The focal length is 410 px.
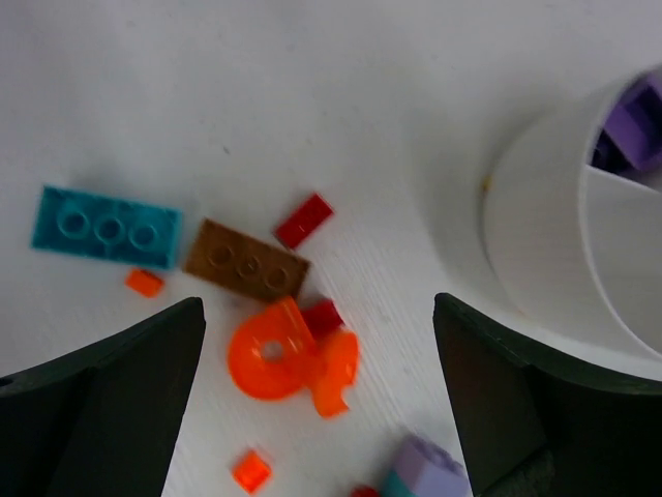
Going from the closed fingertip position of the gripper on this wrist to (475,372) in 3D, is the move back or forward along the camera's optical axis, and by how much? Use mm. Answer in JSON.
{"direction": "back", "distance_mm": 44}

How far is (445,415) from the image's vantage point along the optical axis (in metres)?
0.259

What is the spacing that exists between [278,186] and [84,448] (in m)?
0.179

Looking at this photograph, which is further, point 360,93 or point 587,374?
point 360,93

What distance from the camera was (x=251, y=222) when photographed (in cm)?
23.5

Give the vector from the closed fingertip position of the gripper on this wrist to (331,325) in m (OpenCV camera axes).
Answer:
(0.004, 0.022, 0.078)

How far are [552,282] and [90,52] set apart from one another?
0.875 ft

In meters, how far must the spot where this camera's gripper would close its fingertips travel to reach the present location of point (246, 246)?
0.089

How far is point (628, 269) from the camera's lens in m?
0.209

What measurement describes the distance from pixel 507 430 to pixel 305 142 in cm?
19.5

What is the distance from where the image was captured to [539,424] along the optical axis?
2.85 inches

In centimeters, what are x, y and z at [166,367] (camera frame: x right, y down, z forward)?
(-4.7, 3.2, 11.5)

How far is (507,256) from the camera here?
0.225 meters

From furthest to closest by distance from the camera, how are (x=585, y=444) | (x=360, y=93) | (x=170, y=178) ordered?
(x=360, y=93) > (x=170, y=178) > (x=585, y=444)

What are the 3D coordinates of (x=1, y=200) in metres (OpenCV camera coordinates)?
(-0.169, -0.026, 0.206)

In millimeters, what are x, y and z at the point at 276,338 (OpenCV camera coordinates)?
(-30, 46, 220)

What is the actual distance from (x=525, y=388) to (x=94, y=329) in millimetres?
213

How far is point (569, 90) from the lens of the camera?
11.33 inches

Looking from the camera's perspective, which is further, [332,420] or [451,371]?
[332,420]

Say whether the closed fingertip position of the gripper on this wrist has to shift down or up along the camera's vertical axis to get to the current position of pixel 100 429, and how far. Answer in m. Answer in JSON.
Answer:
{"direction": "down", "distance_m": 0.017}

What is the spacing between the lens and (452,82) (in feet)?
0.874

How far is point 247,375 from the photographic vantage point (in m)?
0.217

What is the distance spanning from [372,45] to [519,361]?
22.9 centimetres

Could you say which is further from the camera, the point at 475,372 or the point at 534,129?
the point at 534,129

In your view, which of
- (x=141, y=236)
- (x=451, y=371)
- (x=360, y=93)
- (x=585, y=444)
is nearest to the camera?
(x=585, y=444)

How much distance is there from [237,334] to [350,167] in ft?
0.386

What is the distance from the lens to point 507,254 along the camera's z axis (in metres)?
0.224
